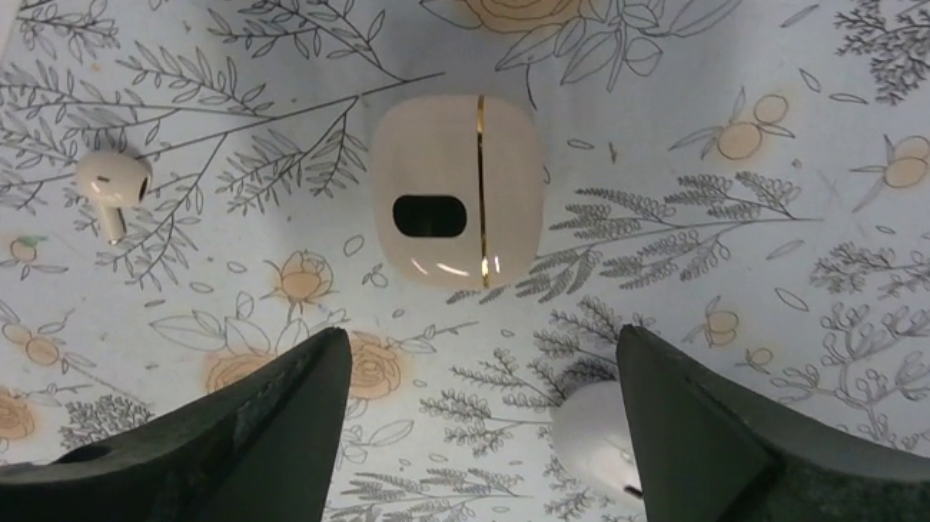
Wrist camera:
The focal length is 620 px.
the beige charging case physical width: 4.3 cm.
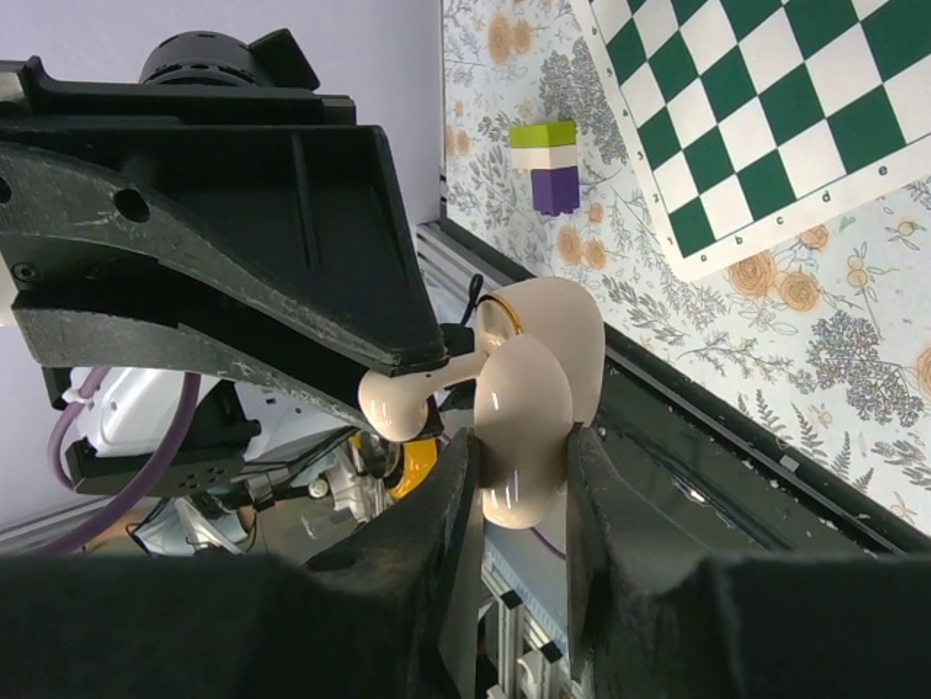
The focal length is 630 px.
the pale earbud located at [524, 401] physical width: 2.0 cm.
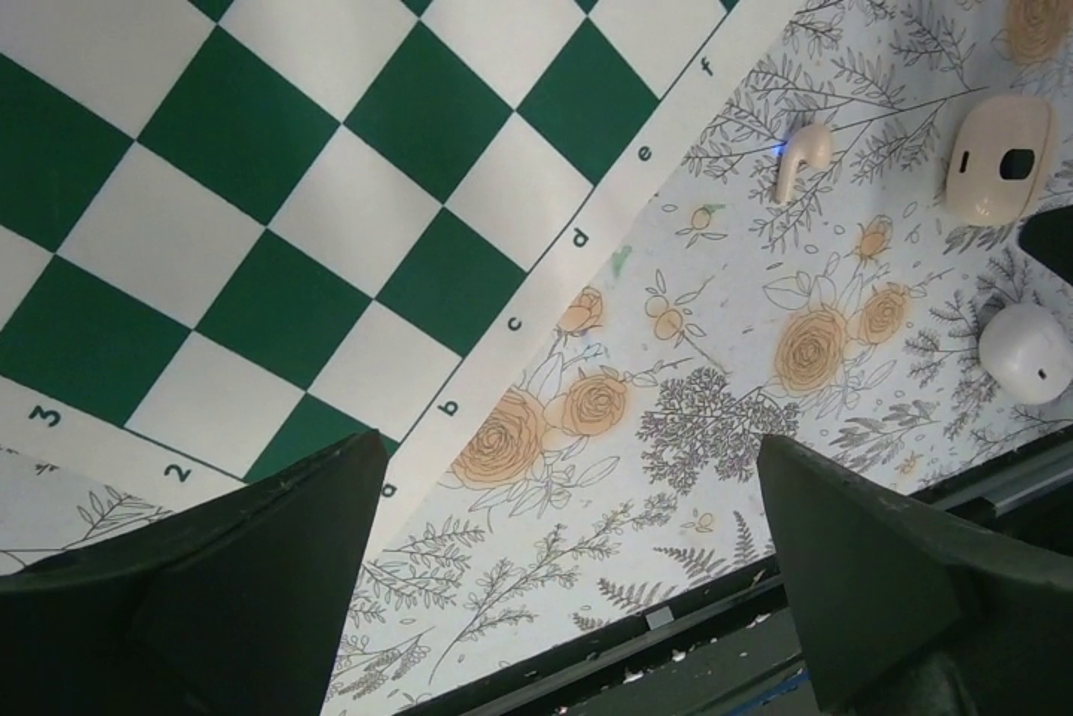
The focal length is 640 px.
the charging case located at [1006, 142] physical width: 4.1 cm.
